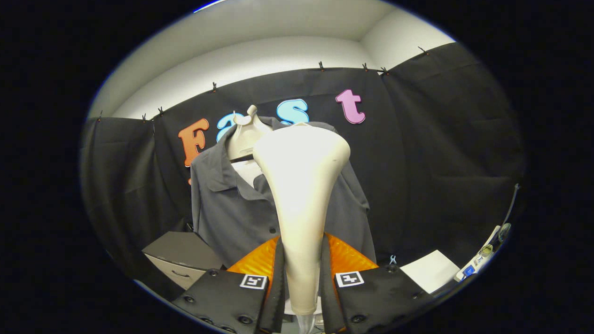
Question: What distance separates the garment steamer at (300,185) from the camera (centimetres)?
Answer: 11.8 cm.

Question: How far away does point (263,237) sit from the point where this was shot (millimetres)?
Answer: The depth is 329 mm.

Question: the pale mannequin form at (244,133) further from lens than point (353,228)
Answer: Yes

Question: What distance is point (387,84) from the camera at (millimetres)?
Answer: 941 mm from the camera.

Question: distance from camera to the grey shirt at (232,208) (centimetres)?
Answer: The camera is 33.5 cm from the grey shirt at (232,208).

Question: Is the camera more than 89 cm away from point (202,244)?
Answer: No

